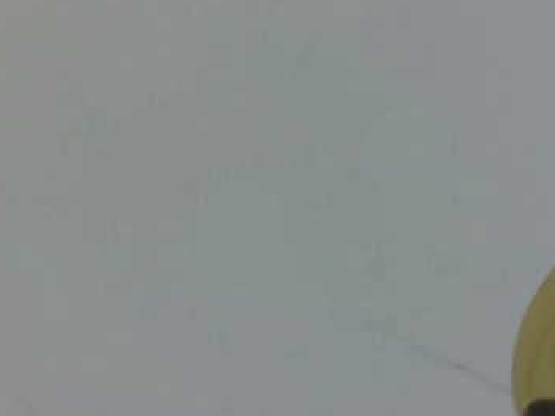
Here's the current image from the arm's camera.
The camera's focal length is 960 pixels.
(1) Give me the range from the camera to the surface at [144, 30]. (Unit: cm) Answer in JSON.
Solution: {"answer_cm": 47.9}
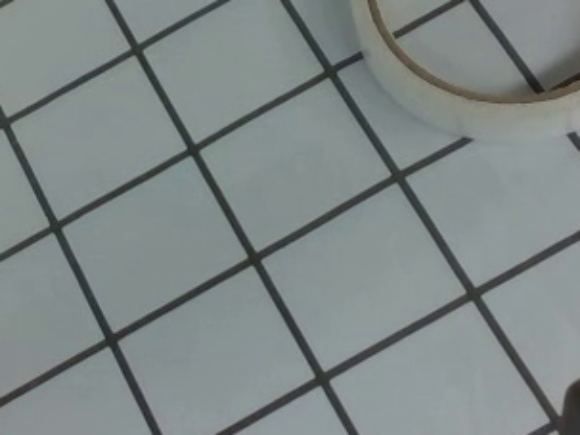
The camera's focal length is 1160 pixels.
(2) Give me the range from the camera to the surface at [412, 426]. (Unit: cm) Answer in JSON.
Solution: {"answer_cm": 31.7}
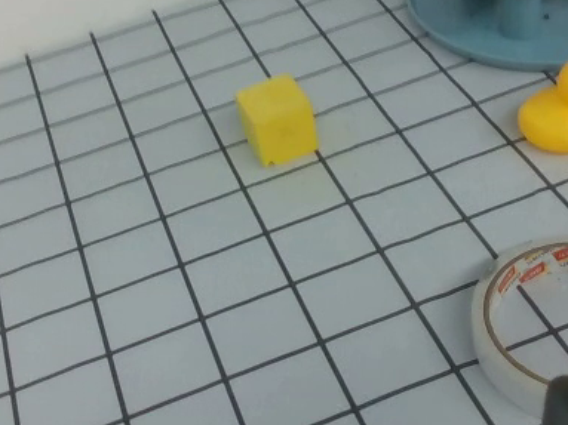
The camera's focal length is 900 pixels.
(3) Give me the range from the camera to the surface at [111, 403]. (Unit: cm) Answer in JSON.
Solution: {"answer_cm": 41.4}
